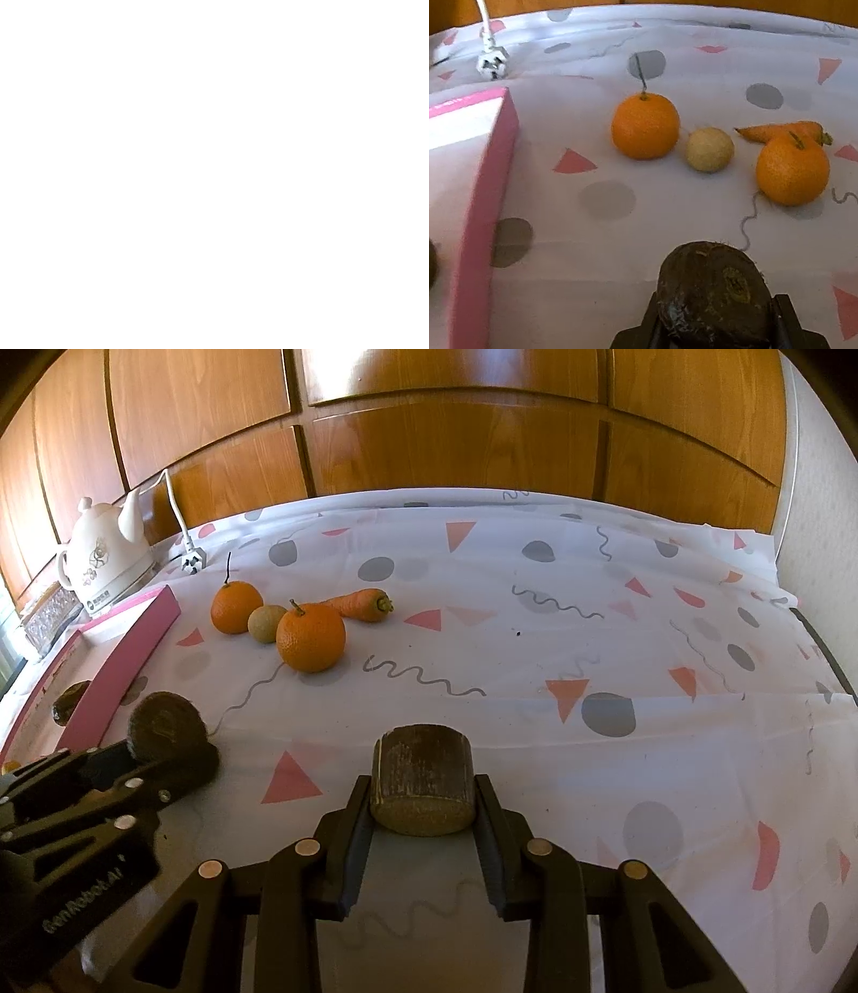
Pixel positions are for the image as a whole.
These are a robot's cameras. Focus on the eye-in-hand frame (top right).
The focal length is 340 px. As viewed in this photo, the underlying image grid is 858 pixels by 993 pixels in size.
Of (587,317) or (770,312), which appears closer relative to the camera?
(770,312)

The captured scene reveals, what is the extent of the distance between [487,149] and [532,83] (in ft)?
0.360

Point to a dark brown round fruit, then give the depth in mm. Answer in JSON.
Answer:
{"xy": [717, 303], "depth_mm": 89}

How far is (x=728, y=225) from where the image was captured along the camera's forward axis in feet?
0.515

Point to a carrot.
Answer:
(780, 130)

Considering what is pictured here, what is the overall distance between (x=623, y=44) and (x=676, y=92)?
0.113 meters

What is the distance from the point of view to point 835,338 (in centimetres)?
10.7

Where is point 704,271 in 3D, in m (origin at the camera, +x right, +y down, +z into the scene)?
(0.017, 0.029, 0.095)

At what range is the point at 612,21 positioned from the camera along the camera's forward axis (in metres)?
0.372

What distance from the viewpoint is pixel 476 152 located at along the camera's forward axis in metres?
0.206

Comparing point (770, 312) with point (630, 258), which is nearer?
point (770, 312)

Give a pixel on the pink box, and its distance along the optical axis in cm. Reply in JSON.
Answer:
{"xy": [485, 203], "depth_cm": 14.6}

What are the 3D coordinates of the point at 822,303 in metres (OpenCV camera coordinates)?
(0.074, 0.054, 0.121)

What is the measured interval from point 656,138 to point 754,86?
124 millimetres

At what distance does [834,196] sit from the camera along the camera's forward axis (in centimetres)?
16.9

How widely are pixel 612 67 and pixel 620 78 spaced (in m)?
0.012

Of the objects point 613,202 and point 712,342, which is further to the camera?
point 613,202

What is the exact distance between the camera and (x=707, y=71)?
26.7 cm

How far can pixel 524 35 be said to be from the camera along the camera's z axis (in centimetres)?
37.0

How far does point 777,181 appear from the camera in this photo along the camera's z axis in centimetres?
15.5

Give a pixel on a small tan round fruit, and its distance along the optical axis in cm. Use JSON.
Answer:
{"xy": [709, 149], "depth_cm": 17.9}
